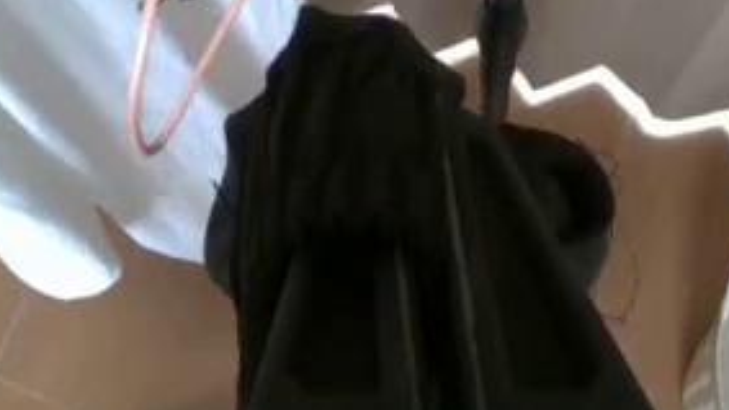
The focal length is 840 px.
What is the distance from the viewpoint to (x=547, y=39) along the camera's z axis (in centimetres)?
120.6

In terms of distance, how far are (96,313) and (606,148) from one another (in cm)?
86.6

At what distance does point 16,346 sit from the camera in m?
1.338

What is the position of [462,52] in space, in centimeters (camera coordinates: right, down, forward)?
(16.2, -25.0, 135.8)

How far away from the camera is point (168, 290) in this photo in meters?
1.343

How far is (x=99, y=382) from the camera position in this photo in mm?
1303

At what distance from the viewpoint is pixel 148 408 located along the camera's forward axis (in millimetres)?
1282

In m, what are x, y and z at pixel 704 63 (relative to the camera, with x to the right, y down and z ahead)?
(0.462, -0.193, 1.125)

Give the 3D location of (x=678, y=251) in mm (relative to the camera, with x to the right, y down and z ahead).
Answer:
(485, 70, 1292)

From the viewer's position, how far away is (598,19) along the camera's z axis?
113.4cm

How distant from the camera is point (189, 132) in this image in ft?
2.719

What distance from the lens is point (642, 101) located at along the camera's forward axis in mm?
1294

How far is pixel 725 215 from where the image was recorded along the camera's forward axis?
4.277 ft

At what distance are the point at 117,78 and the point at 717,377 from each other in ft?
2.275
